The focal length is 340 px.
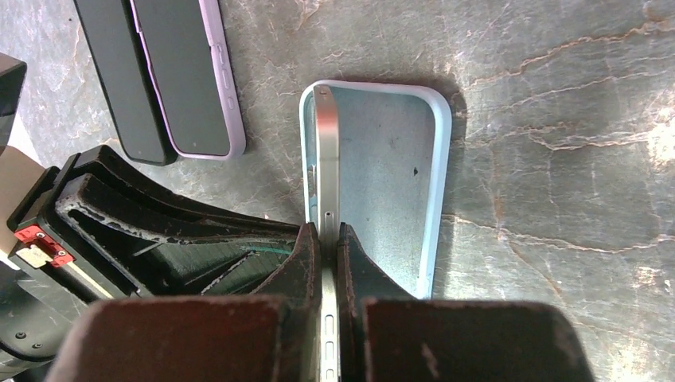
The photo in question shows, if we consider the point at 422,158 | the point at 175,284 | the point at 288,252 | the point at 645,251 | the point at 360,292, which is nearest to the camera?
the point at 360,292

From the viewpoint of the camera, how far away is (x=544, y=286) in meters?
0.141

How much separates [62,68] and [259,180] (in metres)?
0.301

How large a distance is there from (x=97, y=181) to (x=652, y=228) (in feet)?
0.690

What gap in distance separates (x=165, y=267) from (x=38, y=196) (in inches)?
2.38

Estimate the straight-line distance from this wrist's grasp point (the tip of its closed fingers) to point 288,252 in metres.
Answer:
0.060

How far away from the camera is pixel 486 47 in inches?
4.85

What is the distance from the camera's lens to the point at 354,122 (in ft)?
0.551

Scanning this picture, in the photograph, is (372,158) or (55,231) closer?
(55,231)

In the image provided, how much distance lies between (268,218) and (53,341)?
12.6 cm

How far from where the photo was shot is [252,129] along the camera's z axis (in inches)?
8.43

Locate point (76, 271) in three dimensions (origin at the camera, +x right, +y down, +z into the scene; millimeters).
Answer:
(-103, 32, 134)

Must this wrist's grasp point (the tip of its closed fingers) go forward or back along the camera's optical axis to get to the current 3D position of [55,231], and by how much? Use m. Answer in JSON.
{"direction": "back", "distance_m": 0.025}

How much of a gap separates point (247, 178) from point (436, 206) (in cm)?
13.5

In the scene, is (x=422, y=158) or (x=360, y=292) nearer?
(x=360, y=292)

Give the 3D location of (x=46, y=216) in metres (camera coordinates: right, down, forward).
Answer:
(-0.106, 0.009, 0.124)

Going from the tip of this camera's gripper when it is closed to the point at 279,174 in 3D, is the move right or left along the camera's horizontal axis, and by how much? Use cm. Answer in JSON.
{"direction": "left", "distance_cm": 3.3}

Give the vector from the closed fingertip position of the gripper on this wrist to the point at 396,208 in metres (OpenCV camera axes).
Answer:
(0.032, -0.009, 0.022)

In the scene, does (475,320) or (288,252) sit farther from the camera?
(288,252)

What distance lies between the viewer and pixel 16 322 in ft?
0.470

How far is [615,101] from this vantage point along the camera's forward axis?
107 millimetres

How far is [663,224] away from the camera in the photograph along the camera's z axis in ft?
0.364

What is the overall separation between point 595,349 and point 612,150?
8.3cm

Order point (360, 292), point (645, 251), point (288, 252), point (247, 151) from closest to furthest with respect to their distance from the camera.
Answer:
point (360, 292)
point (645, 251)
point (288, 252)
point (247, 151)

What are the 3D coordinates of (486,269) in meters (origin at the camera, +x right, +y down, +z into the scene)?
(0.068, 0.035, 0.154)

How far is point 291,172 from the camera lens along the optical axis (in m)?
0.207

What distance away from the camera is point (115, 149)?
1.153ft
